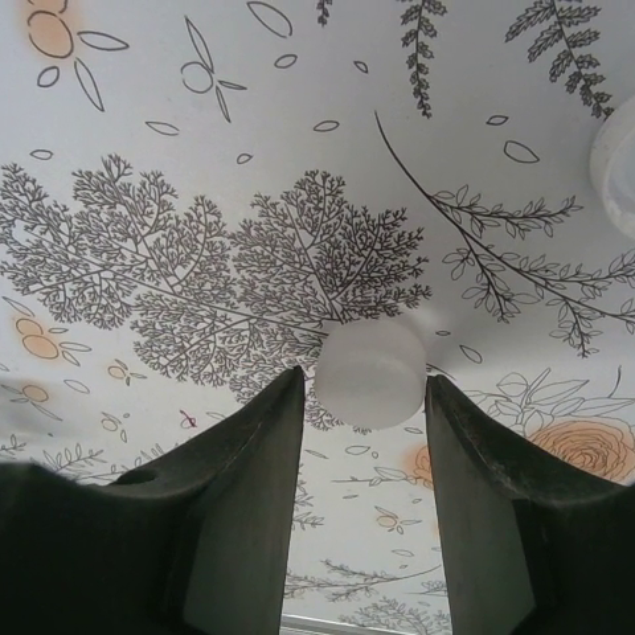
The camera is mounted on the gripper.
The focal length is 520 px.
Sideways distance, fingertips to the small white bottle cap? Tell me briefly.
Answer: Close to 2mm right.
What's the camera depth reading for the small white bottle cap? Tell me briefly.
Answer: Depth: 137mm.
